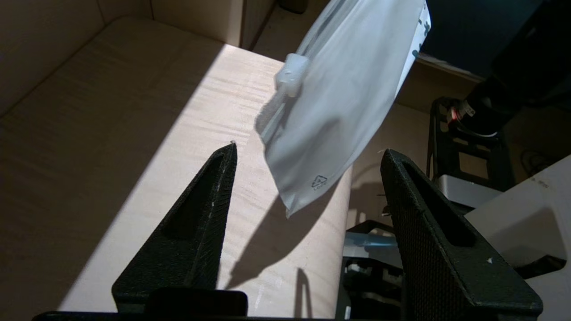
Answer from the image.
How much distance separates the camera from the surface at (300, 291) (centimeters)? It's 25.2 centimeters away.
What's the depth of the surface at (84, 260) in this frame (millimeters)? It's about 229 millimeters away.
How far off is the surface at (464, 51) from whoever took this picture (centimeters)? Somewhere near 126.8 centimeters.
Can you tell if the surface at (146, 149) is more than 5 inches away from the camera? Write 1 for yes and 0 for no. 1
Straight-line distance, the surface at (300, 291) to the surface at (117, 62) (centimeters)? I get 33.5 centimeters.
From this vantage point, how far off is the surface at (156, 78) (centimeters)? Roughly 34.9 centimeters.
